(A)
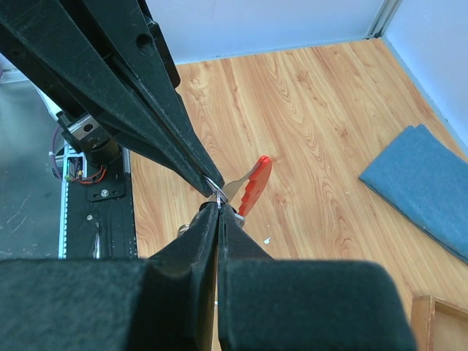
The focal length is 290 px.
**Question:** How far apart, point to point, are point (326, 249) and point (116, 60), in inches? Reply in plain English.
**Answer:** They're about 18.7 in apart.

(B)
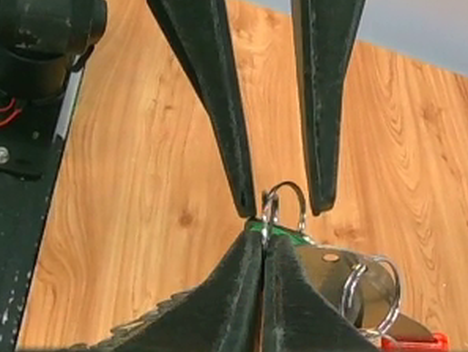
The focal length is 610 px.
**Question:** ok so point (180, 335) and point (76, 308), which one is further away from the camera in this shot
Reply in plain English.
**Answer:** point (76, 308)

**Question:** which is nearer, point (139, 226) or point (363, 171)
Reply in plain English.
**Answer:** The closer one is point (139, 226).

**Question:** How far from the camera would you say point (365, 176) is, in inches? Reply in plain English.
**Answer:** 26.7 in from the camera.

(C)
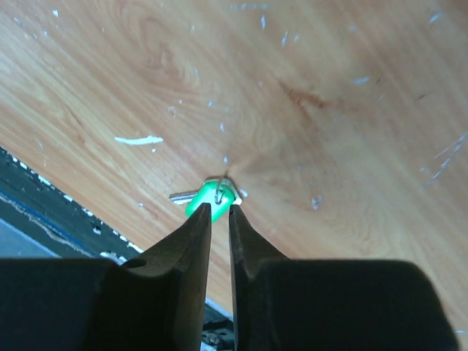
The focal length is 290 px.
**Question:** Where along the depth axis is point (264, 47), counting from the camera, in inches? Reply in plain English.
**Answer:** Estimated at 4.6 in.

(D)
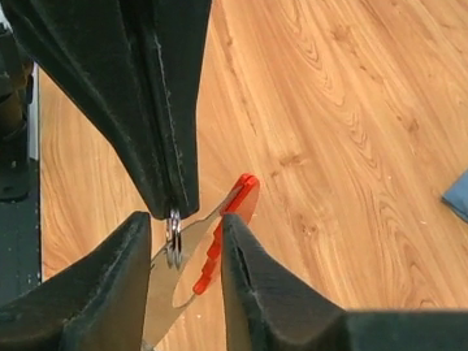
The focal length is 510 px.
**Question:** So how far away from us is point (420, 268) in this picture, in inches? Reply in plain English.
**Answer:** It's about 21.4 in away.

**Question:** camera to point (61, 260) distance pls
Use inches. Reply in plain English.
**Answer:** The depth is 19.0 in.

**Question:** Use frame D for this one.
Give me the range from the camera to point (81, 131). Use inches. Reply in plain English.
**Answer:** It's 22.6 in away.

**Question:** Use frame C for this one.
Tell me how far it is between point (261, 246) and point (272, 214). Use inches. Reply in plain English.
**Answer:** My estimate is 3.6 in.

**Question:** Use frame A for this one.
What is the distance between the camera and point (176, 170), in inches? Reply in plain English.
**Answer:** That's 6.6 in.

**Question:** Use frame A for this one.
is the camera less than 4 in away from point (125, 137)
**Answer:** No.

